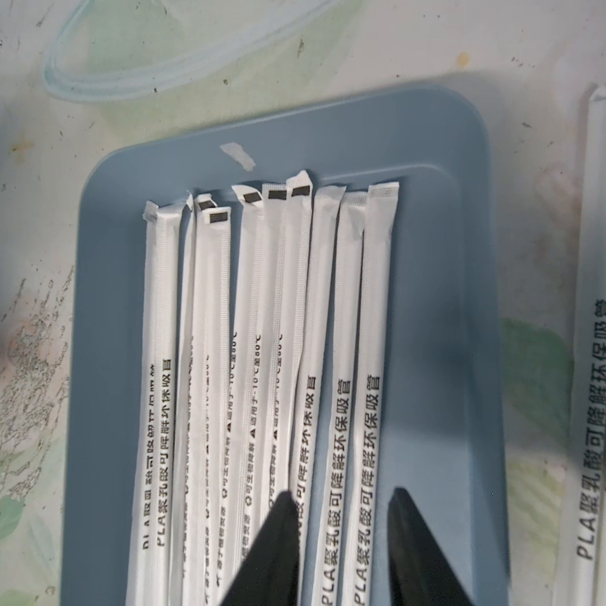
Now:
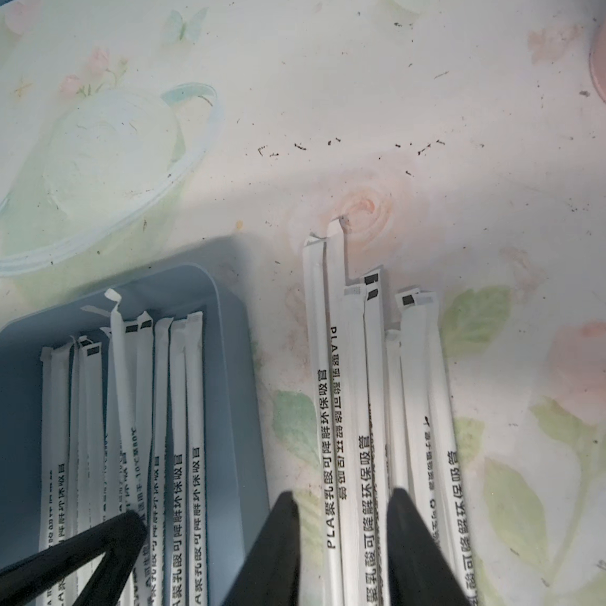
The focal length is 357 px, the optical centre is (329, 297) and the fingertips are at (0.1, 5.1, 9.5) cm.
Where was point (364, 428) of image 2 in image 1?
out of view
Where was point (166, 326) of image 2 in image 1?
[335, 199]
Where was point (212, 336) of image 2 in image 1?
[412, 224]
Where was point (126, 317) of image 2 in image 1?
[269, 178]
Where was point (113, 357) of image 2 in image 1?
[251, 232]
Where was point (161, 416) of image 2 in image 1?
[319, 323]
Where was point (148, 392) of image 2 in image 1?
[299, 287]
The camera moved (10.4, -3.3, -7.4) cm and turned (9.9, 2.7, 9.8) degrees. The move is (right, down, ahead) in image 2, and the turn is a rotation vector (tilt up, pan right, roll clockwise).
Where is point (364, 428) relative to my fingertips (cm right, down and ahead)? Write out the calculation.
Match in image 1: out of view, so can't triangulate
Depth by eye ~ 20.1 cm
Right of the camera ~ 2.0 cm
Down from the camera ~ 6.9 cm
Offset = (right, down, depth) - fingertips = (2.0, 6.9, 20.1) - (0.1, 5.1, 9.5) = (1.9, 1.8, 10.6) cm
Between the fingers? no
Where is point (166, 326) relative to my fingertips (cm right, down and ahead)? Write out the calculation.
Match in image 1: (335, 199)
Lens distortion: small
Corrected for the turn = (335, 199) rotated by (-9.9, -2.7, -9.8) degrees = (307, 264)
Disparity in x = 307 - 166 = 141 px
Pixels from centre = 307 - 329 = -22 px
Depth = (focal length * move right - pixels from centre * move ahead) / disparity = (357 * 10.4 - (-22) * (-7.4)) / 141 = (3712.8 - 162.8) / 141 = 3550 / 141 = 25.2 cm
Right of the camera = (x - centre x) * depth / focal length = (166 - 329) * 25.2 / 357 = -11.5 cm
Down from the camera = (y - centre y) * depth / focal length = (326 - 297) * 25.2 / 357 = 2.0 cm
Offset = (right, down, depth) - fingertips = (-11.5, 2.0, 25.2) - (0.1, 5.1, 9.5) = (-11.6, -3.1, 15.7) cm
Between the fingers? no
